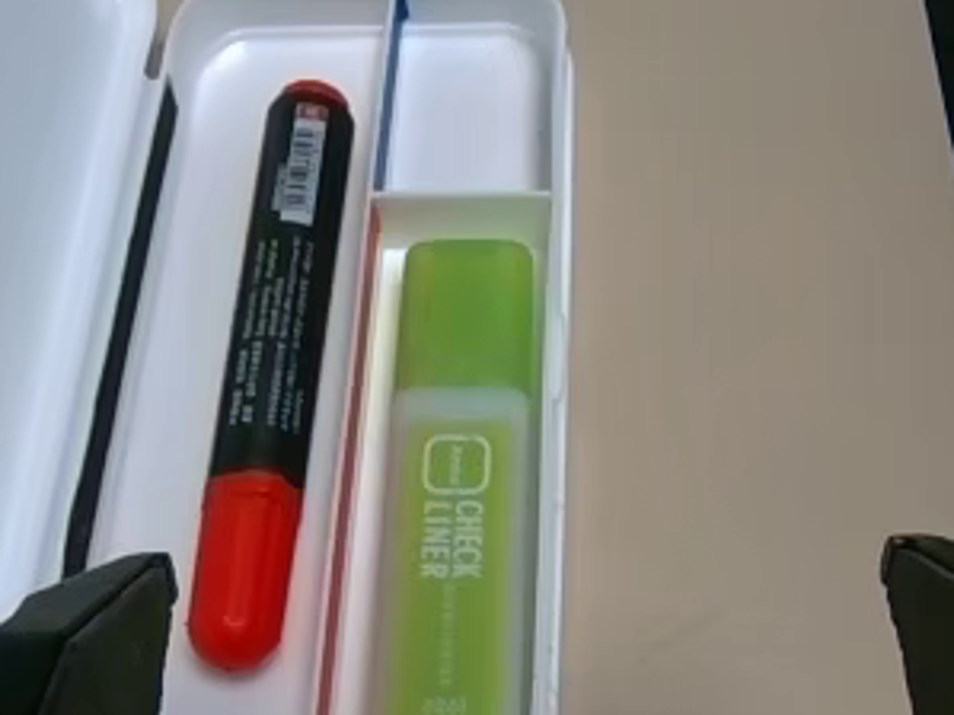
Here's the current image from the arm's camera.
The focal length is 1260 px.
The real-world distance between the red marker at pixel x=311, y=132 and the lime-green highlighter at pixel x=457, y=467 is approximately 0.080 m.
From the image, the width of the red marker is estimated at 0.017 m.
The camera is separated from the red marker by 0.250 m.
